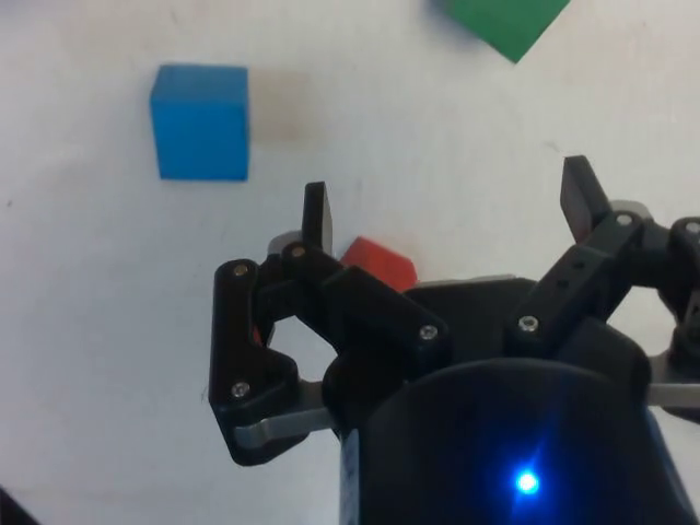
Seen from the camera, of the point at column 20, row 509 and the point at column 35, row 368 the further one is the point at column 20, row 509.
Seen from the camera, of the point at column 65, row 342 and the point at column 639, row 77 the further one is the point at column 65, row 342.
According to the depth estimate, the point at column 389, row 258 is 48.4 cm from the camera.
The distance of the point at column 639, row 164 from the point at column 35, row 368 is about 48.0 cm.
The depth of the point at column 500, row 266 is 51.5 cm.
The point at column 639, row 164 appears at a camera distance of 46.7 cm.
